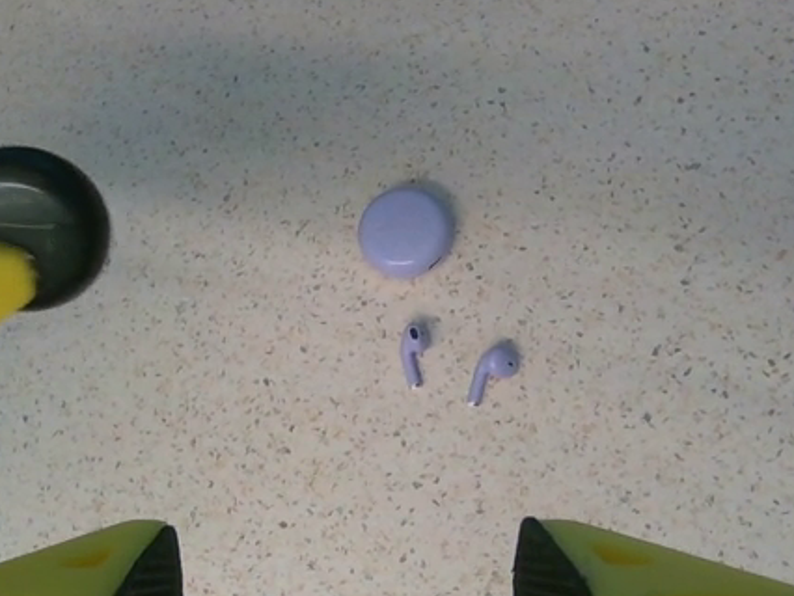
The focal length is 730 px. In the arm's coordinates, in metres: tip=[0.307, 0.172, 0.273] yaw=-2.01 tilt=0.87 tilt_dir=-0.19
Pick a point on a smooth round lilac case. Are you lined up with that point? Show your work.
Smooth round lilac case: at (405, 230)
Spot straight below the gripper: (514, 566)
Gap right in the image ≈ -0.039 m
Gap up in the image ≈ 0.163 m
Image right, in the arm's axes = (cos(yaw), sin(yaw)) = (cos(-2.01), sin(-2.01)) = (-0.425, -0.905)
Image up, in the arm's axes = (-sin(yaw), cos(yaw)) = (0.905, -0.425)
Move = gap right × image right + gap up × image up = -0.039 × (-0.425, -0.905) + 0.163 × (0.905, -0.425) = (0.164, -0.034) m
New position = tip + move = (0.307, 0.172) + (0.164, -0.034) = (0.471, 0.138) m
Length of the move = √(0.164² + (-0.034)²) = 0.167 m
Lined up (within 0.02 m)? 0.167 ≥ 0.02, so no
